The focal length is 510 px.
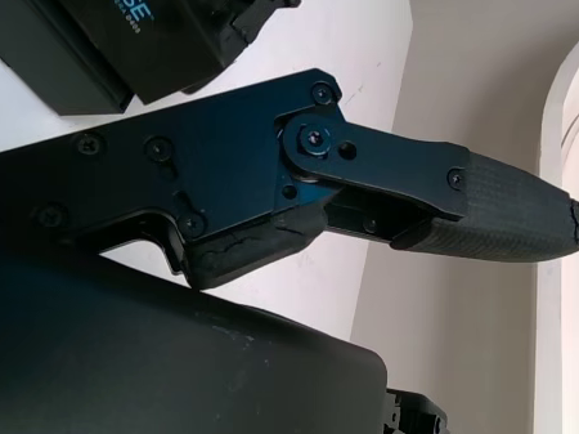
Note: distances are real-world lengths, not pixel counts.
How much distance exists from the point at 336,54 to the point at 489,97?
32.4 cm

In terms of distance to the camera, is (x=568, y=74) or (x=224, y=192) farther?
(x=568, y=74)

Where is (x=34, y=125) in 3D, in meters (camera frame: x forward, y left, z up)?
(0.239, 0.113, 0.041)

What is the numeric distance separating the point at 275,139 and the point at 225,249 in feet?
0.068

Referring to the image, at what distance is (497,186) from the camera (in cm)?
9.7

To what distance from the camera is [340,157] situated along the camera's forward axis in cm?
9.0

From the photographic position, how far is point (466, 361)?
64.6 centimetres

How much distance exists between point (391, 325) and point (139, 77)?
57.4 centimetres

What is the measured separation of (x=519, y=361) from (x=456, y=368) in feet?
0.267

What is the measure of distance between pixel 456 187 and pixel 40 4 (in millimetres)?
170

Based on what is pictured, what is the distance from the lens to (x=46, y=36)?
0.660 ft

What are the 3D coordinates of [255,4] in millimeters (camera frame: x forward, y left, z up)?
(220, 14, 91)

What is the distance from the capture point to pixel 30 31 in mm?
201

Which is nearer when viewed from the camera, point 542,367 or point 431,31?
point 542,367

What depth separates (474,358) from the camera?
25.34 inches

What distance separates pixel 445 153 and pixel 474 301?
63.6 cm

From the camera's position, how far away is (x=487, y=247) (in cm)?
9.9

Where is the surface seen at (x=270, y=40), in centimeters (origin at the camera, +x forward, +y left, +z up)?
(45.4, 1.6, 15.6)

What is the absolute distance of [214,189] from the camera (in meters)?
0.083

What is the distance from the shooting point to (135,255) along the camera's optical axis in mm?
303

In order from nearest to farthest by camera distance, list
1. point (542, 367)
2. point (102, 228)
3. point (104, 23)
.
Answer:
point (102, 228) → point (104, 23) → point (542, 367)

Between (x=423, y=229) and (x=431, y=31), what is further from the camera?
(x=431, y=31)

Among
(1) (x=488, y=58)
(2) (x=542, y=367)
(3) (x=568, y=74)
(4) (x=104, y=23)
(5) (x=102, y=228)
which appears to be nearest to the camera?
(5) (x=102, y=228)
